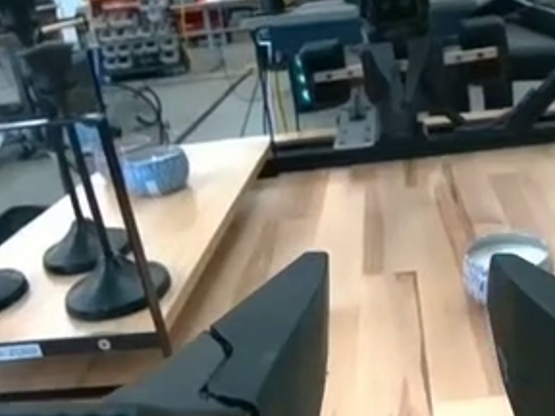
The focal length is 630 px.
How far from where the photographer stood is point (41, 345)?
50.2 cm

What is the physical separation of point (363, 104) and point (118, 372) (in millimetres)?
319

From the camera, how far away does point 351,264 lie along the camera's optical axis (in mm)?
629

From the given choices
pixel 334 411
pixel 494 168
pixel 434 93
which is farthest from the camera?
pixel 494 168

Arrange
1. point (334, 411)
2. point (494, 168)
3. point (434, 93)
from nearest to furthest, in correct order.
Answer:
point (334, 411), point (434, 93), point (494, 168)

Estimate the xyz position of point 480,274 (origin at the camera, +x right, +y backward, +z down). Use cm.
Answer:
(17.1, -51.2, 5.6)

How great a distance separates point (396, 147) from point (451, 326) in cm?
47.8

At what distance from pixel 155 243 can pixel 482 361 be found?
38.0cm

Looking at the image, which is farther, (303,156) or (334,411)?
(303,156)

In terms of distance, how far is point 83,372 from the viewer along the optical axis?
52.0cm

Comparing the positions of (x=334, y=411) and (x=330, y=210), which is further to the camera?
(x=330, y=210)

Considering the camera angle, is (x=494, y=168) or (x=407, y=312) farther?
(x=494, y=168)

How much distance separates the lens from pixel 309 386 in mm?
85

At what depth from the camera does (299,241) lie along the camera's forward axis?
0.713m

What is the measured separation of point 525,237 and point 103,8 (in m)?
4.432

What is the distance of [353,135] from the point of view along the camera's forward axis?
3.018ft

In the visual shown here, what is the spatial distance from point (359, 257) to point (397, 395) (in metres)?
0.235

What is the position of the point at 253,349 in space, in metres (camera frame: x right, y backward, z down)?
(-0.002, -0.071, 0.015)

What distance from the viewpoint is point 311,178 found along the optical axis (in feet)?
3.001

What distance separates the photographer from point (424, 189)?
0.793 metres

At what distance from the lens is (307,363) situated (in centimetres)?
8.4

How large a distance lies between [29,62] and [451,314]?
0.370 m

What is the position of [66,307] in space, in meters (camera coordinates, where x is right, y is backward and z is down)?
(-0.171, -0.543, 0.081)
